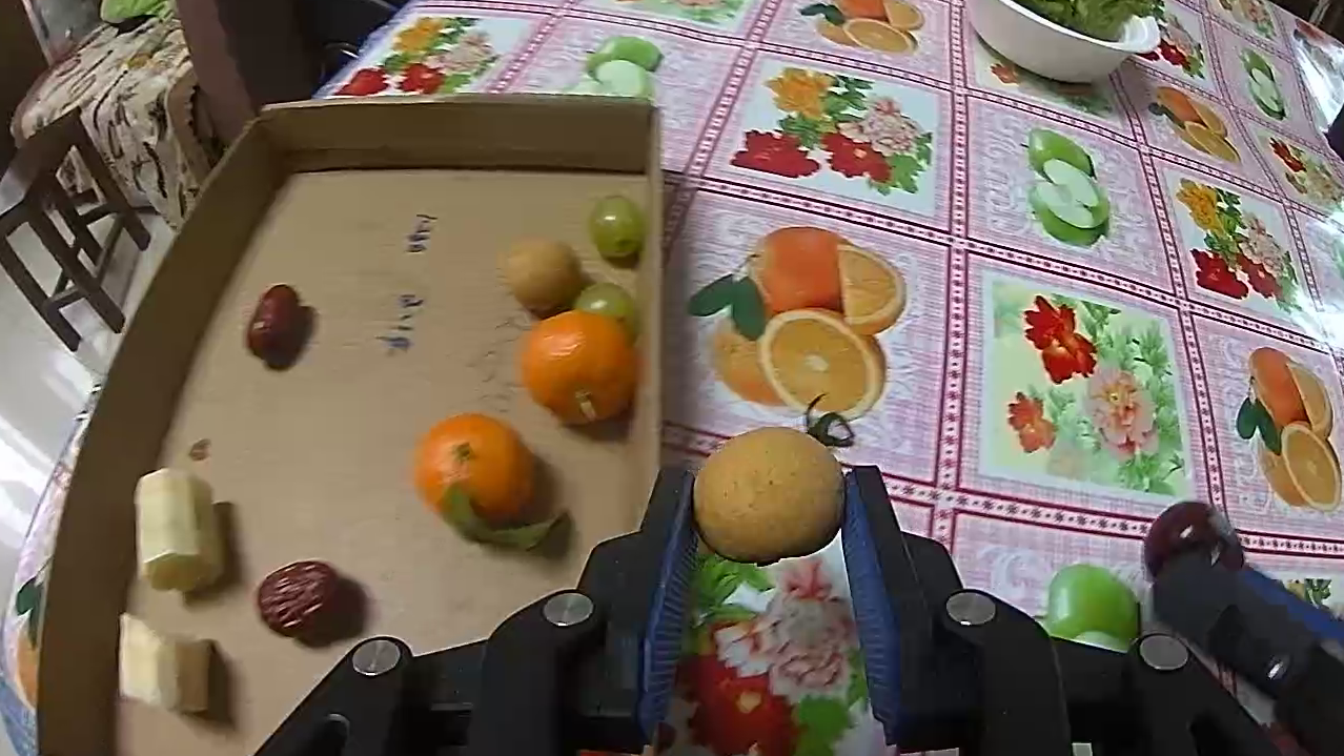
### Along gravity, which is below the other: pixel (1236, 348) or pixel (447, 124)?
Pixel (1236, 348)

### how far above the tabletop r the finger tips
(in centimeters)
7.0 centimeters

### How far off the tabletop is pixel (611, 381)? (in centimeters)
2.9 centimeters

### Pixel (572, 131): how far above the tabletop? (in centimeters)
2.2 centimeters

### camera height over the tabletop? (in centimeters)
19.7 centimeters

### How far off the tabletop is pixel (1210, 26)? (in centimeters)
2.7 centimeters

